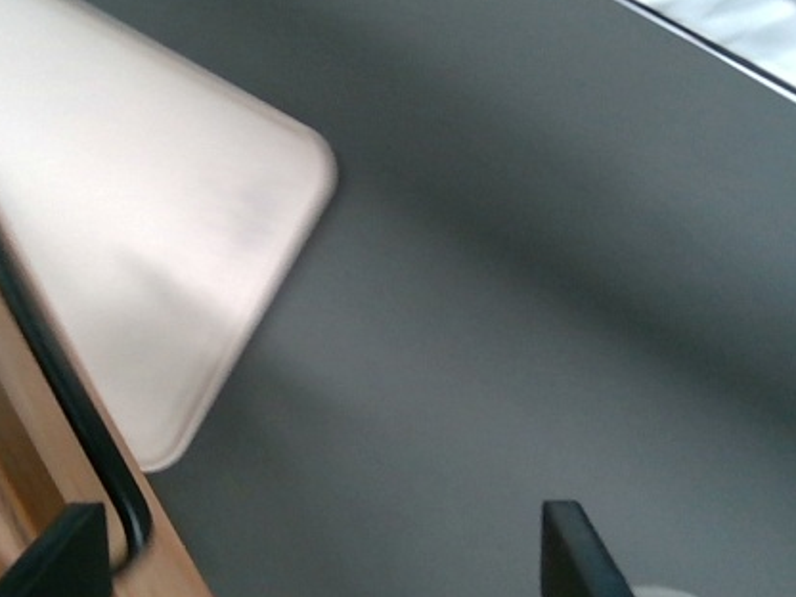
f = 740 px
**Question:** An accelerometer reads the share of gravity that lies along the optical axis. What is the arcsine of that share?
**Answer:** Approx. 88 degrees

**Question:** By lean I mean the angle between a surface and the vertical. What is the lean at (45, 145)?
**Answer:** Approx. 89 degrees

